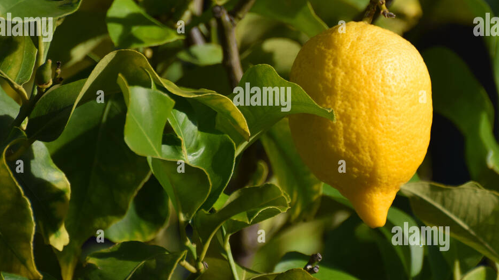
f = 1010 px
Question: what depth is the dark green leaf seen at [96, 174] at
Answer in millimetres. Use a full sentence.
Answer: Seen from the camera, the dark green leaf seen at [96, 174] lies at a depth of 481mm.

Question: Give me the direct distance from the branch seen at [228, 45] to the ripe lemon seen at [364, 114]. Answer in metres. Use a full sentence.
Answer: From the branch seen at [228, 45] to the ripe lemon seen at [364, 114] it is 0.091m.

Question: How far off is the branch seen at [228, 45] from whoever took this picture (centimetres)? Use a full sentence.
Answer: The branch seen at [228, 45] appears at a camera distance of 50.1cm.

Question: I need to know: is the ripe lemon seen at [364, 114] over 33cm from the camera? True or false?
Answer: True

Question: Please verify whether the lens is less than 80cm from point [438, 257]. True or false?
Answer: True

